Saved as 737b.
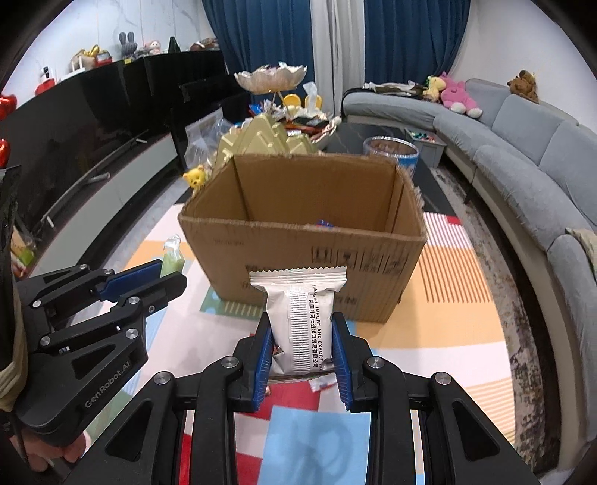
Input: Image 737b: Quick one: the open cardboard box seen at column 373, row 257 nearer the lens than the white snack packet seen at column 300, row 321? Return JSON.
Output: {"result": false}
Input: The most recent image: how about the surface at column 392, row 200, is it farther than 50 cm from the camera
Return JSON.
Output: {"result": false}
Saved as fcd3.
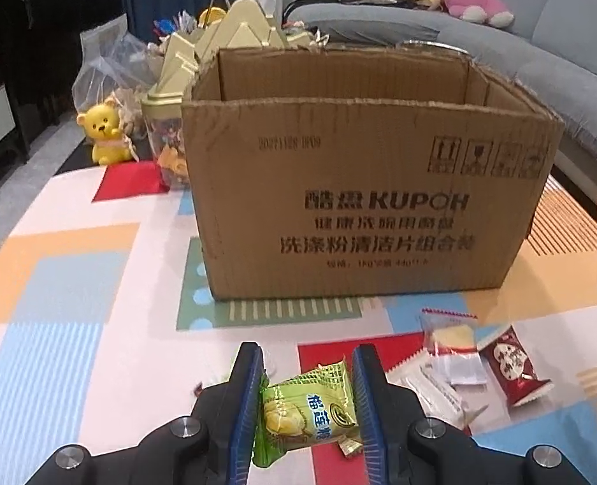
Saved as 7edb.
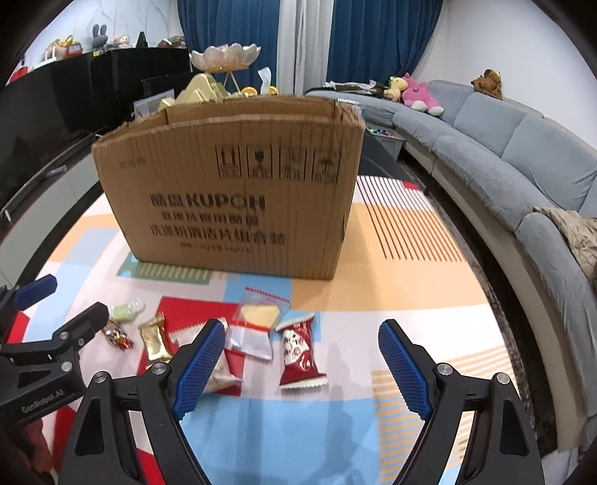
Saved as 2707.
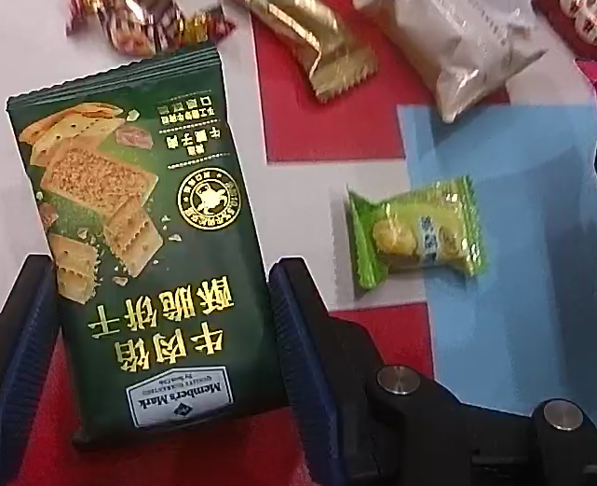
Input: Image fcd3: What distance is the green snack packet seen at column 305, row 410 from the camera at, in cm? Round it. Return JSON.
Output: {"result_cm": 10}
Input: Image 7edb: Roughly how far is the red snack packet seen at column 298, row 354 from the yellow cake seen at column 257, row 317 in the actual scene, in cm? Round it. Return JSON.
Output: {"result_cm": 5}
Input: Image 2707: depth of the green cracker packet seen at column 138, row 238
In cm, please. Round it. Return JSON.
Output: {"result_cm": 12}
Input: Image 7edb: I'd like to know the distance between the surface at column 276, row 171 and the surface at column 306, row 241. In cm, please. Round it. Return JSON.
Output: {"result_cm": 7}
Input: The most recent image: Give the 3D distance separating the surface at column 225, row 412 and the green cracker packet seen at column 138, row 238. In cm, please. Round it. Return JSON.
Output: {"result_cm": 4}
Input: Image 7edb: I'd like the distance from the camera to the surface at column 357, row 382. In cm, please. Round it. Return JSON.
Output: {"result_cm": 16}
